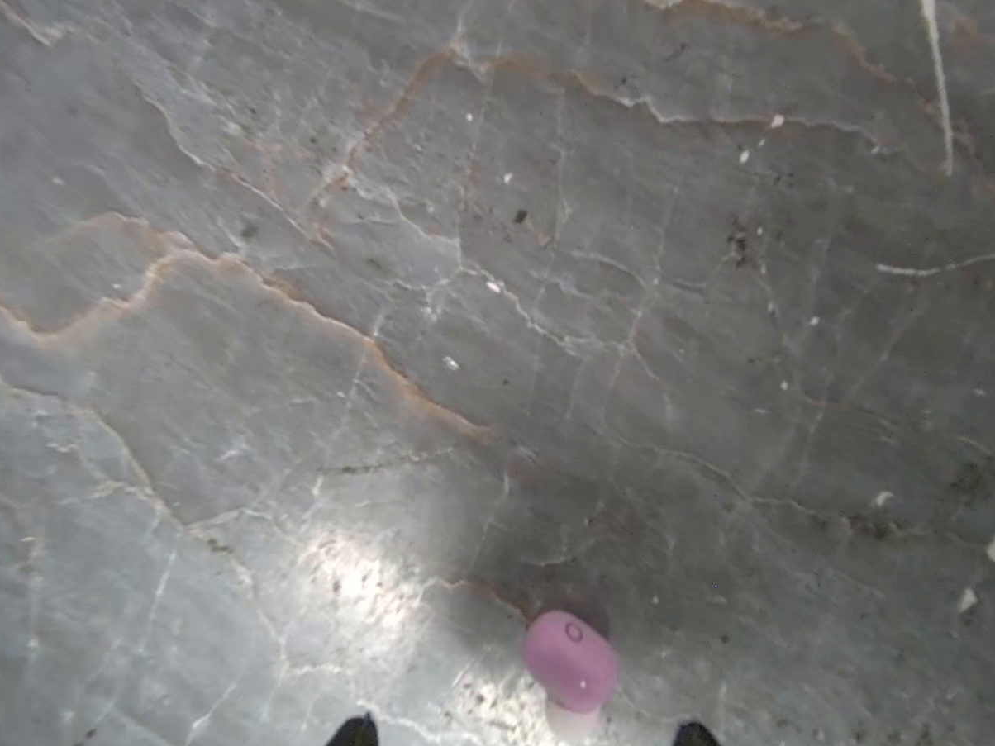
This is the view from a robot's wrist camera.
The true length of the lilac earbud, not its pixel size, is 0.9 inches.
